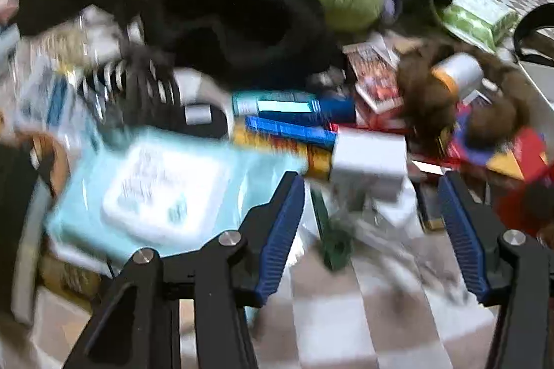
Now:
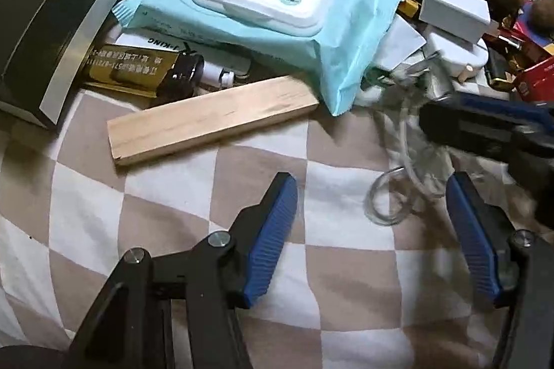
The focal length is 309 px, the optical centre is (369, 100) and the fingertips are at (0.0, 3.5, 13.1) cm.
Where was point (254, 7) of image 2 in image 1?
[146, 228]
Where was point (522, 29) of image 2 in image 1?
[458, 151]
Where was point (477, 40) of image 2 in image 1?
[401, 185]
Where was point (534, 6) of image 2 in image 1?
[470, 118]
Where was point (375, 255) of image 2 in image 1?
out of view
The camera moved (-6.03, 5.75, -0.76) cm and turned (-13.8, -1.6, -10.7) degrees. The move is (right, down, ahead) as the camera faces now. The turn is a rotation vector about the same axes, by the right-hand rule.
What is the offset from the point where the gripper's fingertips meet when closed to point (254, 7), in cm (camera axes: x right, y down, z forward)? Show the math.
In image 1: (146, 228)
Lens distortion: too large to triangulate
Estimated depth ~ 13.3 cm
Right of the camera ~ -5.4 cm
Down from the camera ~ -4.4 cm
Offset = (right, down, depth) - fingertips = (-5.4, -4.4, 13.3) - (0.0, 3.5, 13.1) = (-5.4, -7.9, 0.2) cm
Between the fingers? no
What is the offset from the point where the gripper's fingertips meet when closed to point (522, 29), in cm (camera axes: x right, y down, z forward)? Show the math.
In image 1: (458, 151)
Lens distortion: too large to triangulate
Estimated depth ~ 23.6 cm
Right of the camera ~ 13.1 cm
Down from the camera ~ -6.1 cm
Offset = (right, down, depth) - fingertips = (13.1, -6.1, 23.6) - (0.0, 3.5, 13.1) = (13.1, -9.6, 10.5) cm
Between the fingers? no
